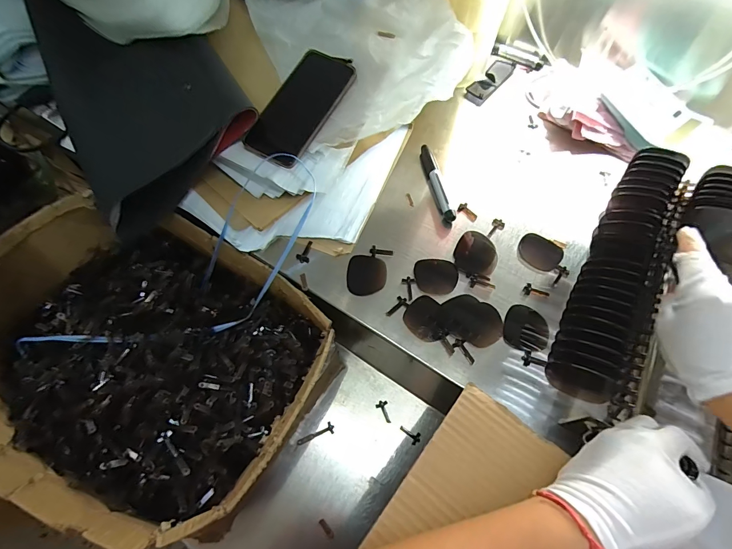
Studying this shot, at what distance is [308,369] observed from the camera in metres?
0.433

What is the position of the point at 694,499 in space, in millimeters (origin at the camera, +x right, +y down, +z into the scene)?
(220, 150, 245)

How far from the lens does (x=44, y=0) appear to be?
59.4 centimetres

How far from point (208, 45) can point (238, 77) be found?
5.5cm

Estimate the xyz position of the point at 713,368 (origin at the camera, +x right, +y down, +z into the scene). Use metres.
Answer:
(0.270, 0.073, 0.284)

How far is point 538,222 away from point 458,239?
0.376ft

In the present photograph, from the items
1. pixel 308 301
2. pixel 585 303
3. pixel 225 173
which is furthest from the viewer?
pixel 225 173

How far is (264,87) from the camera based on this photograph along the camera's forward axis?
1.645 feet

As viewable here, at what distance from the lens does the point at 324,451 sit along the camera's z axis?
47.9 centimetres

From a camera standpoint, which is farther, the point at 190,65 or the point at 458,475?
the point at 190,65

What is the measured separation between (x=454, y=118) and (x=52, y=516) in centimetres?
69.2

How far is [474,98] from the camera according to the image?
616 mm

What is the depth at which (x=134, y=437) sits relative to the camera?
0.390m

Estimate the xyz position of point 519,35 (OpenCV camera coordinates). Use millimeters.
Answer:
(290, -451, 690)

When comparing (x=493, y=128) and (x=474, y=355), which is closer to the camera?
(x=474, y=355)

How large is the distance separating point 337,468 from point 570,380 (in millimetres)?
308

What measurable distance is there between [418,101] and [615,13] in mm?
502

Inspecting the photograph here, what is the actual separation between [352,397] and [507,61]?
63.6cm

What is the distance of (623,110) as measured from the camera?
543 mm

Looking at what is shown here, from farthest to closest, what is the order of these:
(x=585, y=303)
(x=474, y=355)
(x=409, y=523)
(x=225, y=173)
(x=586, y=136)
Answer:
(x=586, y=136) > (x=225, y=173) > (x=474, y=355) > (x=585, y=303) > (x=409, y=523)

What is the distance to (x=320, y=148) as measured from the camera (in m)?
0.461

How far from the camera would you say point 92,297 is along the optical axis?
48.6 centimetres
